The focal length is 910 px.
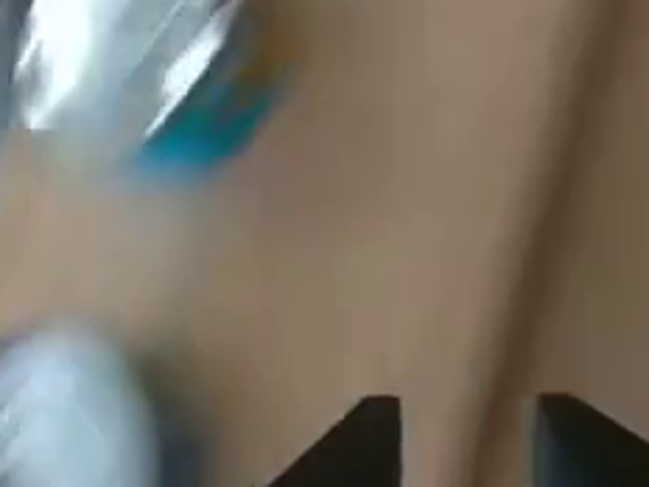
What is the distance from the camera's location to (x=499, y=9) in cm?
23.4

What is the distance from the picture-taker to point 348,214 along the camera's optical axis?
0.823 ft

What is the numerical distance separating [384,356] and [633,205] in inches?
3.29

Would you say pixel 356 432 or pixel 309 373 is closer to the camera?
pixel 356 432

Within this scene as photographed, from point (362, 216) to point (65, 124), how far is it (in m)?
0.088

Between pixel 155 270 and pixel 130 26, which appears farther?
pixel 155 270

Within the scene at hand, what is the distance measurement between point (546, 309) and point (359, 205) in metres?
0.064

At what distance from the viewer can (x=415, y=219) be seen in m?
0.239

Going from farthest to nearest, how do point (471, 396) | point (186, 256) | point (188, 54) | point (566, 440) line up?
1. point (186, 256)
2. point (188, 54)
3. point (471, 396)
4. point (566, 440)

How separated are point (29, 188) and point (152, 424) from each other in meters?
0.110

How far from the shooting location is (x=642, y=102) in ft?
0.836

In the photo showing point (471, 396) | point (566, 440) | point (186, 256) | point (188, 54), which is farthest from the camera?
point (186, 256)

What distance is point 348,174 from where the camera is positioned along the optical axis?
0.829ft

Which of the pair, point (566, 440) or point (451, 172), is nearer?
point (566, 440)

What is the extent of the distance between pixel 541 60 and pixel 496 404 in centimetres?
10.2

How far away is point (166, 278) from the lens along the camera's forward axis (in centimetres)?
28.2

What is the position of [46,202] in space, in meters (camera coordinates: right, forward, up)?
(-0.094, 0.317, 0.013)

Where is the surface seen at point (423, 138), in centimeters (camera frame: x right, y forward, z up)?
(2.7, 24.1, 2.8)

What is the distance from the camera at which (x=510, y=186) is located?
0.741ft

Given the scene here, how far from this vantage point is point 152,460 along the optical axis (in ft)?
0.801

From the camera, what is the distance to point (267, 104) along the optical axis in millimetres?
266

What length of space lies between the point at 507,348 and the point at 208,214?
0.323ft

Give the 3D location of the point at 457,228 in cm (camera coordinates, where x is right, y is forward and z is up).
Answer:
(3.4, 23.2, 0.4)
